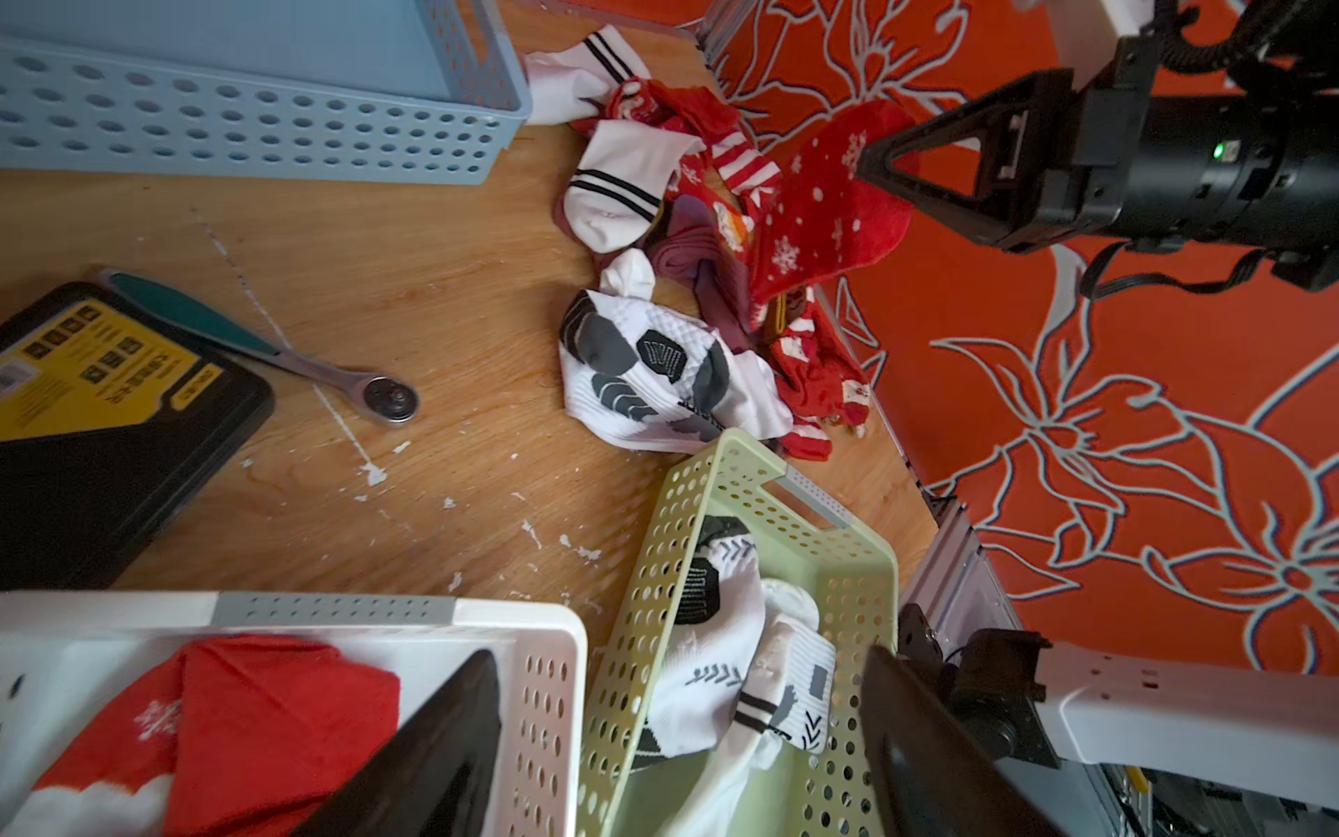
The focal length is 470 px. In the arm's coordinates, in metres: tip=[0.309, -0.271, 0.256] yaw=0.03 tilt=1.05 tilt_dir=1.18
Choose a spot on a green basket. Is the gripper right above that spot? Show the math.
Green basket: at (811, 797)
Going straight down, the gripper lands at: (444, 655)
Gap right in the image ≈ 0.267 m
Gap up in the image ≈ -0.093 m
Image right, in the arm's axes = (cos(yaw), sin(yaw)) = (cos(0.03), sin(0.03)) = (1.000, 0.030)
Image up, in the arm's axes = (-sin(yaw), cos(yaw)) = (-0.030, 1.000)
Move = gap right × image right + gap up × image up = 0.267 × (1.000, 0.030) + (-0.093) × (-0.030, 1.000) = (0.270, -0.085) m
New position = tip + move = (0.309, -0.271) + (0.270, -0.085) = (0.579, -0.356) m
Length of the move = √(0.270² + (-0.085)²) = 0.283 m
Lined up (within 0.02 m)? 0.283 ≥ 0.02, so no
